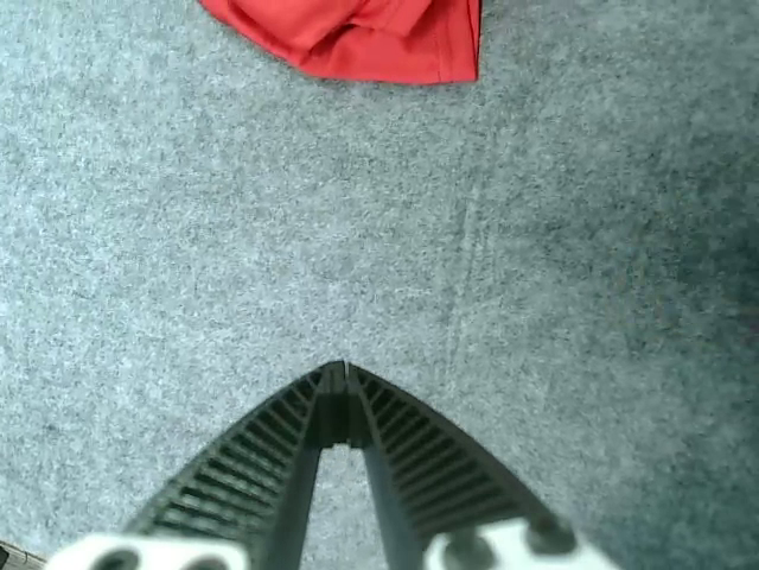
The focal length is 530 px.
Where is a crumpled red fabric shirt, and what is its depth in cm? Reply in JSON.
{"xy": [357, 36], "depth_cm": 25.9}
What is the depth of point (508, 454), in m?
0.251
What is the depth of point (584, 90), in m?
0.247
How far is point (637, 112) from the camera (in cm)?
24.1
